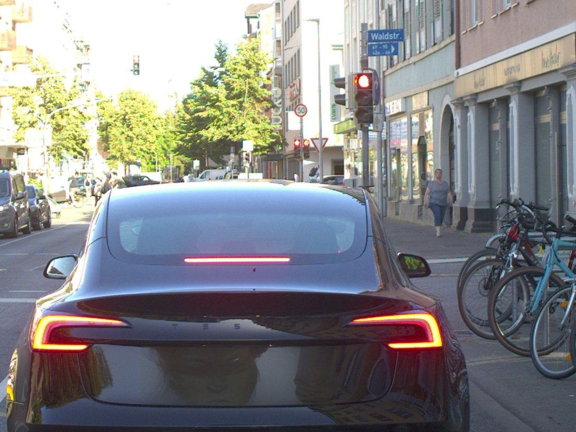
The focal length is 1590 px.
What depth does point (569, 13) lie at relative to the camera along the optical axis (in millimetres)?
29222

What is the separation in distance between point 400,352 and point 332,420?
35 centimetres

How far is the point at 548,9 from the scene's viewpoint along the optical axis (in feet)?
101

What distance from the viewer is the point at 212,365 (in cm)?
572

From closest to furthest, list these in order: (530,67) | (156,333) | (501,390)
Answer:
(156,333)
(501,390)
(530,67)

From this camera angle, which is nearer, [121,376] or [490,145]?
[121,376]

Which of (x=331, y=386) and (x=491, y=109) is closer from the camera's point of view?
(x=331, y=386)

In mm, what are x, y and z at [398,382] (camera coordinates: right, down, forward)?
(380, 570, 5536)

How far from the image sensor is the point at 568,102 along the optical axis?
3026 cm

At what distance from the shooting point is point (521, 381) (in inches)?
447

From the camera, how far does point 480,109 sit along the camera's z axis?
3912 cm

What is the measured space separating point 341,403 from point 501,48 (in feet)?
102

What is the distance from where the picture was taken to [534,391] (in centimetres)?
1084

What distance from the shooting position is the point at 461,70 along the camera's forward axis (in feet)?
137

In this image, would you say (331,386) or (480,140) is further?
(480,140)

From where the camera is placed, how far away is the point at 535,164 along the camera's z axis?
3248 cm

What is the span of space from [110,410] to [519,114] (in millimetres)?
30196

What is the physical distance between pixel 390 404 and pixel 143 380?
903 millimetres

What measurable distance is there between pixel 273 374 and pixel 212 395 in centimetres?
23

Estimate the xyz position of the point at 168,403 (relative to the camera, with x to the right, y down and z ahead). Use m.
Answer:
(-0.43, 0.66, 5.69)

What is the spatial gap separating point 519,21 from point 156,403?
2901cm

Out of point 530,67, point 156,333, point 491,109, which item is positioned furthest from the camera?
point 491,109

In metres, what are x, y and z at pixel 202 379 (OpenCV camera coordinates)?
(-0.31, 0.58, 5.73)
